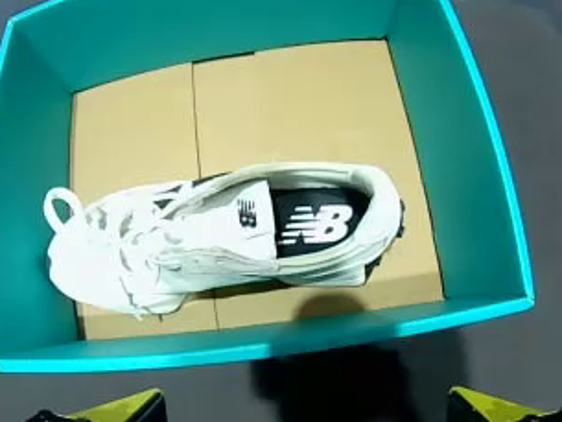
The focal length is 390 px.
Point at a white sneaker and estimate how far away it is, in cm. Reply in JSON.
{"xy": [225, 227], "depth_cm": 25.1}
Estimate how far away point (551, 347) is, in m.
0.353
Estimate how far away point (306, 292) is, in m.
0.345
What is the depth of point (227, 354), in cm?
20.4
